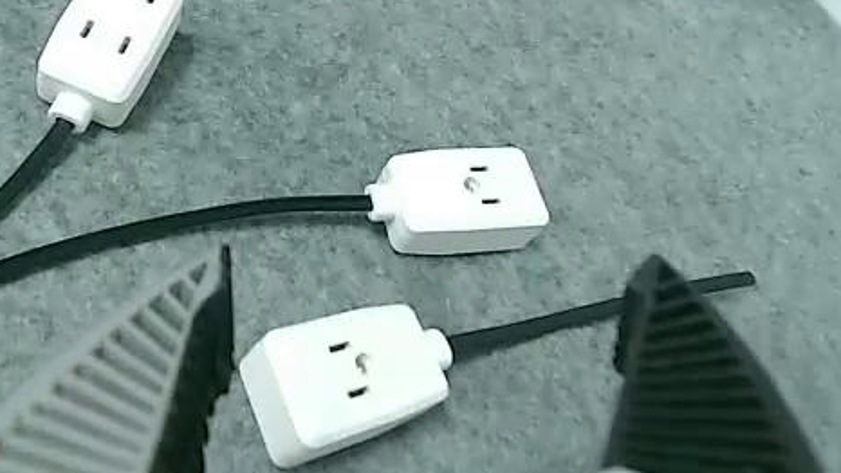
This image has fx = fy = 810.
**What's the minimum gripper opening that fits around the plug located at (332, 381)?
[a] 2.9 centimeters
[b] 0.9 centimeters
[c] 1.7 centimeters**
[a] 2.9 centimeters

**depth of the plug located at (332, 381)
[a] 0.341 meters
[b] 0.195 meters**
[b] 0.195 meters

